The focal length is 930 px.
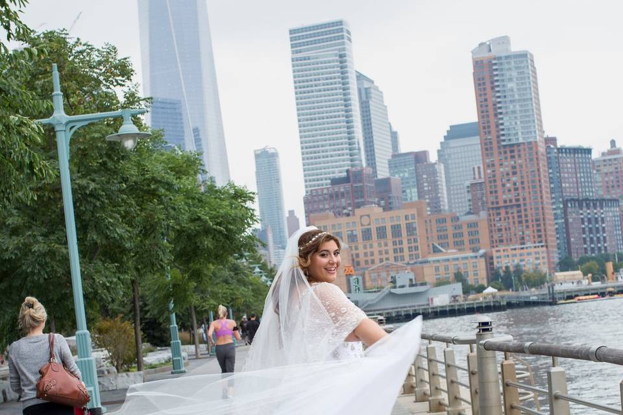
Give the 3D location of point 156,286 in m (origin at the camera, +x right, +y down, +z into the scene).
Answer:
(-5.83, 2.97, 35.22)

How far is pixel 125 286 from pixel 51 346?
1839 centimetres

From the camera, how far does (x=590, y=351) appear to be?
591 cm

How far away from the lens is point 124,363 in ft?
99.3

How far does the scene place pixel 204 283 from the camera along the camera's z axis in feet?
113

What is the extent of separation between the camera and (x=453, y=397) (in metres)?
11.2

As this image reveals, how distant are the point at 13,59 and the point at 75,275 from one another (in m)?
6.61

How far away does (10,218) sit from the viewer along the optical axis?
19.7 m

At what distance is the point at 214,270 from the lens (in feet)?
123

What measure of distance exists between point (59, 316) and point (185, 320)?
4203 centimetres

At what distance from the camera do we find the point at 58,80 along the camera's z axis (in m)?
17.1

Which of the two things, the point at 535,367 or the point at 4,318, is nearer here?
the point at 4,318

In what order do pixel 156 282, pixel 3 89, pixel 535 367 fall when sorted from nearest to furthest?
pixel 3 89 → pixel 156 282 → pixel 535 367

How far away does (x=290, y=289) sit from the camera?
4.70 m

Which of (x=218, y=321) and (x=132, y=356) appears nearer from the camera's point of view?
(x=218, y=321)

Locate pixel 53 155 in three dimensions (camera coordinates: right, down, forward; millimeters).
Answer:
(-5751, -1150, 20828)

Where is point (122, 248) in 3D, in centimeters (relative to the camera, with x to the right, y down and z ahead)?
(-450, 96, 2222)

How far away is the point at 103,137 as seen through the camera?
2086cm

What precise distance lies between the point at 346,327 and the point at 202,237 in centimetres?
2579

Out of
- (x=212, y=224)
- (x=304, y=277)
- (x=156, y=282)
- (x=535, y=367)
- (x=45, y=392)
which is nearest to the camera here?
(x=304, y=277)

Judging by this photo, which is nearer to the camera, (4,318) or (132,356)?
(4,318)

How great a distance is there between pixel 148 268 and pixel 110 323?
7926mm

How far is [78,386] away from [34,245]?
12.5 meters
